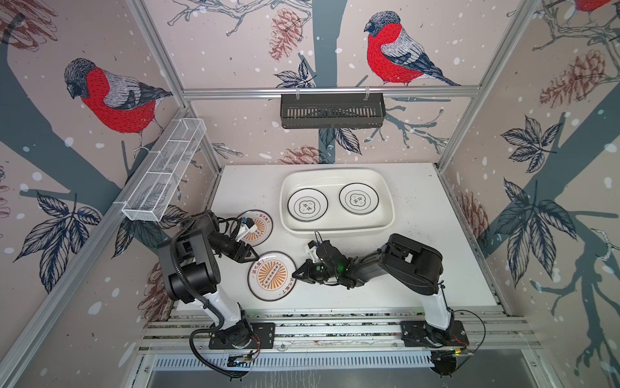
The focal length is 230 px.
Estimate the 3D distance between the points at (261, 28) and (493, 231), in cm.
111.9
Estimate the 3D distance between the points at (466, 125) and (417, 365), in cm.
95.3
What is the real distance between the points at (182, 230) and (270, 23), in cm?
71.6
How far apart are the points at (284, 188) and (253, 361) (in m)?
0.621
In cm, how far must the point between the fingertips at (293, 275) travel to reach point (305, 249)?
10.5
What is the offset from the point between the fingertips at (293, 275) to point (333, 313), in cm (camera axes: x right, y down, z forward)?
14.4, 11.1, -5.3
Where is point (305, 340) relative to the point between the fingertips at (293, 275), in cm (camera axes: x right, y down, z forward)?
5.3, 15.7, -12.4
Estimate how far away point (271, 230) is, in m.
0.984
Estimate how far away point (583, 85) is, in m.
0.572
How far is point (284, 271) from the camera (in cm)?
88.3
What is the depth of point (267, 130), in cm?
112.2
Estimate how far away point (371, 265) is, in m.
0.597
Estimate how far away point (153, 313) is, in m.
0.803
